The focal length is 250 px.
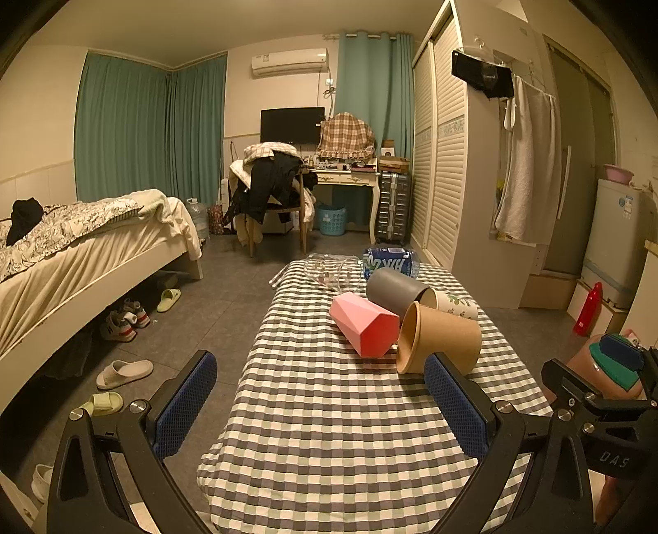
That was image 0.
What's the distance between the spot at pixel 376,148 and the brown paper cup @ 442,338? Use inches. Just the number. 106.8
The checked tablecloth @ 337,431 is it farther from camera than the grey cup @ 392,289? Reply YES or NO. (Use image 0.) NO
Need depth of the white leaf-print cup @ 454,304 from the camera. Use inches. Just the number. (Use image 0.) 12.9
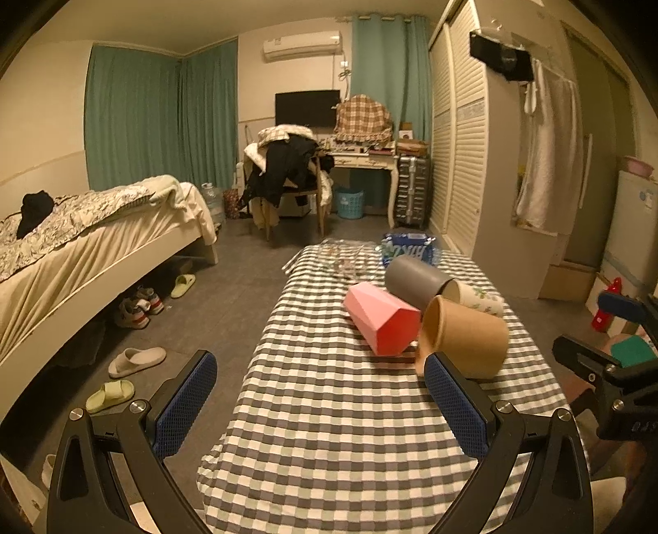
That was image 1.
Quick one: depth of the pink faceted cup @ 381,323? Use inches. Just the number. 10.3
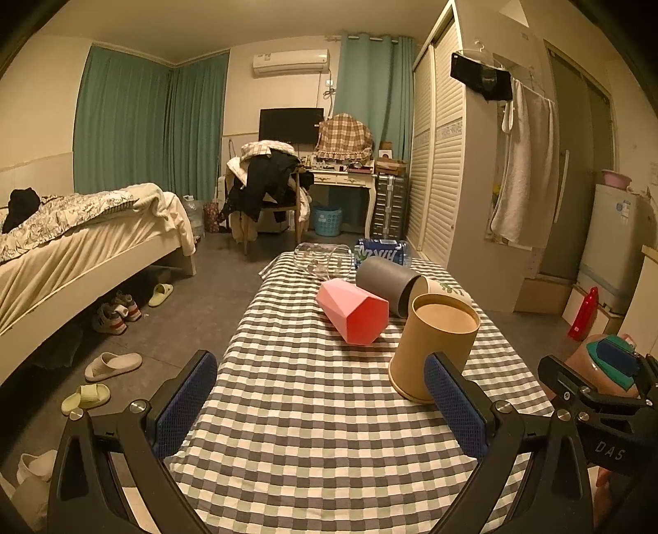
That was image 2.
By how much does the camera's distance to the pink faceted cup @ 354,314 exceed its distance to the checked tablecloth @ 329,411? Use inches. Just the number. 2.6
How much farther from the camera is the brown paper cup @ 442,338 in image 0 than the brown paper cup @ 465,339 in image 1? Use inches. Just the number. 1.5
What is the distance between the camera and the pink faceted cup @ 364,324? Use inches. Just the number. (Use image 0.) 11.7
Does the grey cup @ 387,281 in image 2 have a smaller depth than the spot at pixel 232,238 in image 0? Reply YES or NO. YES
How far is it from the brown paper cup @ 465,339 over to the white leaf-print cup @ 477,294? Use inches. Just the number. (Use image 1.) 4.3
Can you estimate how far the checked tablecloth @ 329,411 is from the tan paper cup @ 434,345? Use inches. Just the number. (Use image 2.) 4.5
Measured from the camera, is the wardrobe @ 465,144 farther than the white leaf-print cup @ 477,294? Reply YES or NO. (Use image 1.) YES
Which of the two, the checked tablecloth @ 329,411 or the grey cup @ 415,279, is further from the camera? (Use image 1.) grey cup
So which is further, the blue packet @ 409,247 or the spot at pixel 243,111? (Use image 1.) spot at pixel 243,111
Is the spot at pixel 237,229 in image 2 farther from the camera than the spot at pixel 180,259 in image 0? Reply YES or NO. YES
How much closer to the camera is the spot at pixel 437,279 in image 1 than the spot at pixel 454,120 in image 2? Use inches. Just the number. 37.1
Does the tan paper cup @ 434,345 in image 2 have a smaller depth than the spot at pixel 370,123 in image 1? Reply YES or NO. YES
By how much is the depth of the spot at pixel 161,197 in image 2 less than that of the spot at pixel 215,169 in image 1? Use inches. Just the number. 71.1
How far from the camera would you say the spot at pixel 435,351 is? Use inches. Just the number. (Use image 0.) 9.8
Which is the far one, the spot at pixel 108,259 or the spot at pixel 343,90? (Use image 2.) spot at pixel 343,90
